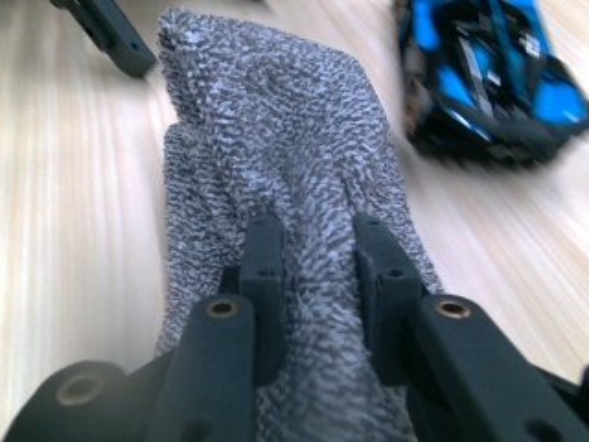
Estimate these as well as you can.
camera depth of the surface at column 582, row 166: 17.8 cm
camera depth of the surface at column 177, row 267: 11.8 cm
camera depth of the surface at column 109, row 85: 19.4 cm
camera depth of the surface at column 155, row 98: 19.1 cm
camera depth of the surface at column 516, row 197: 16.7 cm
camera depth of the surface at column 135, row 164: 16.7 cm
